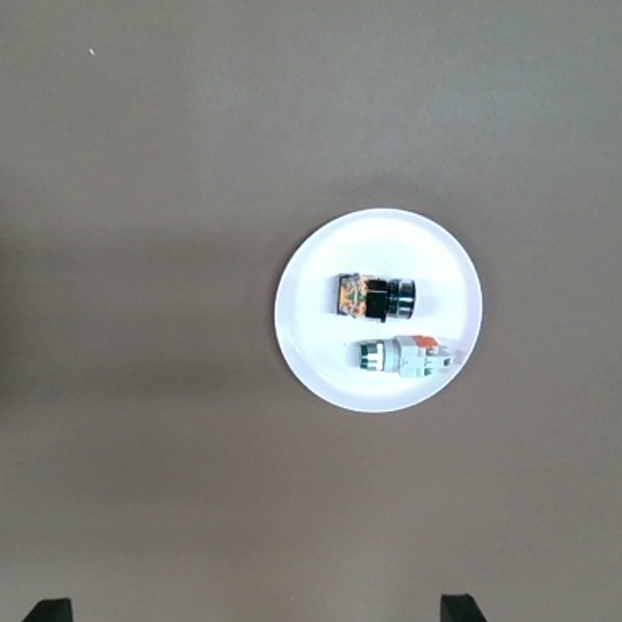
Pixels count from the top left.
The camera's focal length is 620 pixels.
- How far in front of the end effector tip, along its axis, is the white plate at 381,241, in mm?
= 397
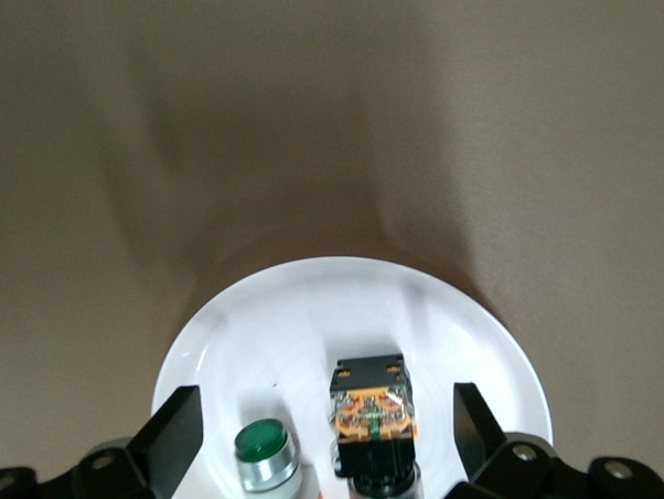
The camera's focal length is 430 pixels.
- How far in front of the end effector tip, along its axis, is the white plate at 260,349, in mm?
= 40
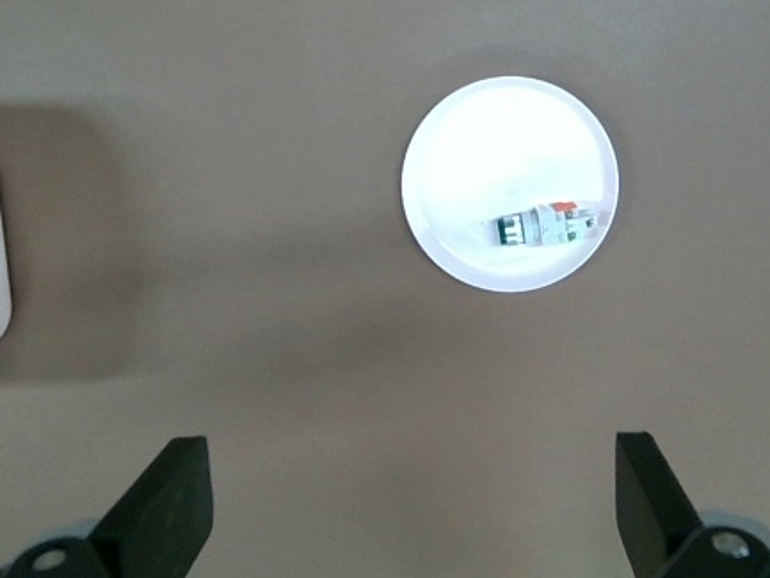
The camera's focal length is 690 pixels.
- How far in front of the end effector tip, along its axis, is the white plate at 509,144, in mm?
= 438
